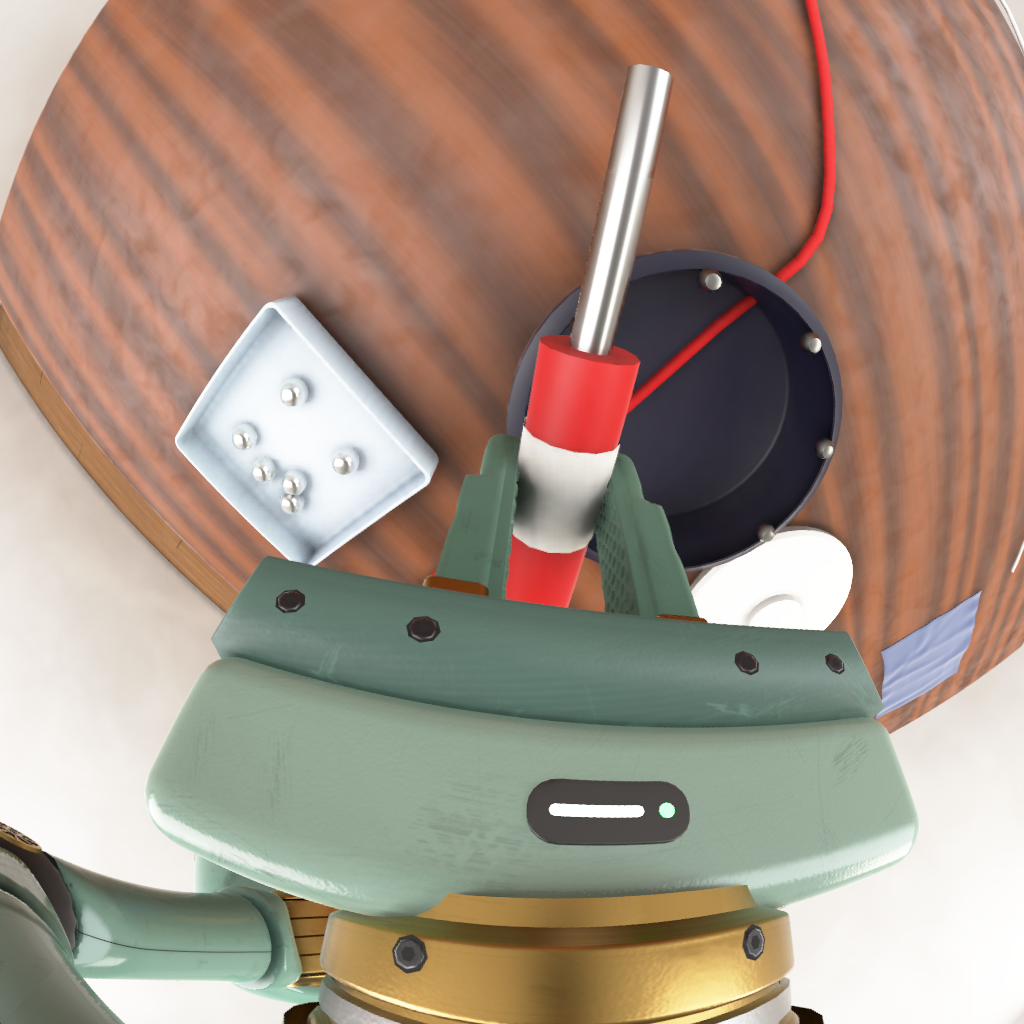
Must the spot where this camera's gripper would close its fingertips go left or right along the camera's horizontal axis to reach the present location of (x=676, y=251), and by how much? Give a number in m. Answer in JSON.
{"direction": "right", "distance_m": 0.061}

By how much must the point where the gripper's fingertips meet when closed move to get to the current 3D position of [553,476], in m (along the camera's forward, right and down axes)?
(-0.030, -0.004, 0.005)

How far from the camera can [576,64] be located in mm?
156

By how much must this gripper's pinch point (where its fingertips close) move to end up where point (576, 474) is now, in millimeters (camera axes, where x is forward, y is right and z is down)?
(-31, 2, 5)

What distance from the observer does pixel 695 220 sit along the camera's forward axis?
20.5 cm

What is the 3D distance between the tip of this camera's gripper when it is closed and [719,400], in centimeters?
17.7

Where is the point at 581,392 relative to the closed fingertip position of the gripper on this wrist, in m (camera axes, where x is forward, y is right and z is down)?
(-0.044, 0.002, -0.015)

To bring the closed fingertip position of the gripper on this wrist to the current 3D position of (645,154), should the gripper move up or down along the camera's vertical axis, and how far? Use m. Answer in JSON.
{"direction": "up", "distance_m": 0.070}

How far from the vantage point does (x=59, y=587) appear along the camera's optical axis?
1018 millimetres

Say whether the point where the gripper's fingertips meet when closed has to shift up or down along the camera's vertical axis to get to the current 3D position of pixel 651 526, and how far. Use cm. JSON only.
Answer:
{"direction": "down", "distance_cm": 1.9}

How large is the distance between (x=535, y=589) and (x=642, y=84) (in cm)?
15.2

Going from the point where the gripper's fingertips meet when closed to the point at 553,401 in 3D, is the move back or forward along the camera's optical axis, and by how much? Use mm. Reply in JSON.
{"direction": "back", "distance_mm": 40}

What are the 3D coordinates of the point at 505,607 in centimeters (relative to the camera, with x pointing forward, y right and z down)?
(6.6, -0.1, 1.4)

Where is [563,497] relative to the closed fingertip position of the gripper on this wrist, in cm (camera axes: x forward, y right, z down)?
(-2.7, -0.1, 1.1)

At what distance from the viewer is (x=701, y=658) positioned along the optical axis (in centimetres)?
6.1

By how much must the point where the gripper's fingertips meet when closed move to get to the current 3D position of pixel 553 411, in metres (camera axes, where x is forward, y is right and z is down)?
(-0.038, -0.005, -0.011)

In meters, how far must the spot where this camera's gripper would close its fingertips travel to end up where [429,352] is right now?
0.160

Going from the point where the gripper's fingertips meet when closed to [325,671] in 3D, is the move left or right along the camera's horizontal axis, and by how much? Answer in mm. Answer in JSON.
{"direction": "left", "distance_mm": 40}

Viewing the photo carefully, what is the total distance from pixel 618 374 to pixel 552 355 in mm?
17

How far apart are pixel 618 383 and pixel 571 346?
0.016 metres
